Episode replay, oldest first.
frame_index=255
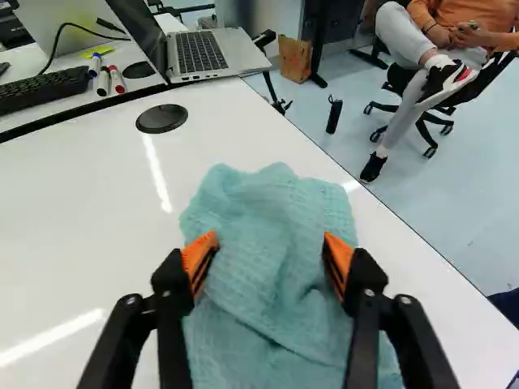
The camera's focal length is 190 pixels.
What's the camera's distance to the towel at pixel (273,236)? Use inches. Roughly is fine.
Around 6 in.
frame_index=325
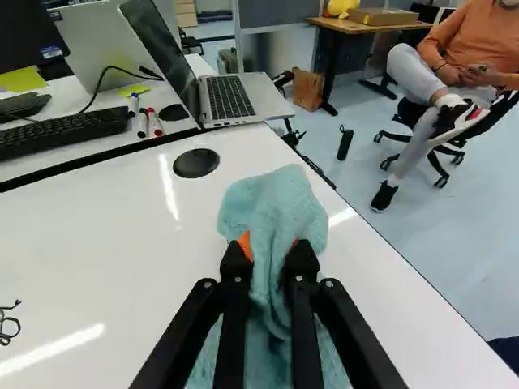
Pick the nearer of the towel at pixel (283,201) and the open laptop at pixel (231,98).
The towel is in front.
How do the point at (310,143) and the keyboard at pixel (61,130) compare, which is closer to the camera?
The keyboard at pixel (61,130) is closest.
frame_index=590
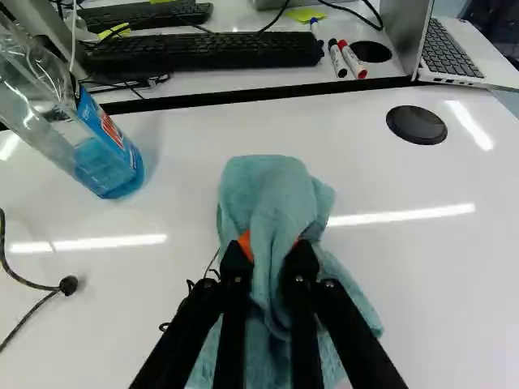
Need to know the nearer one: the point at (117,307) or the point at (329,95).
The point at (117,307).
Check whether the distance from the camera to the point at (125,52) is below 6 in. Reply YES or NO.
NO
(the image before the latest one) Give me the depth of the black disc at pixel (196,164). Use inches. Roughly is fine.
About 15 in from the camera.
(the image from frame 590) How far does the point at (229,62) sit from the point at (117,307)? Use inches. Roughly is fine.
Close to 16 in.
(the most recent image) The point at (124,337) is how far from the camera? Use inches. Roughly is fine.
Close to 7 in.
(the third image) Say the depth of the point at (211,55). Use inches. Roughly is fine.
Estimated at 14 in.
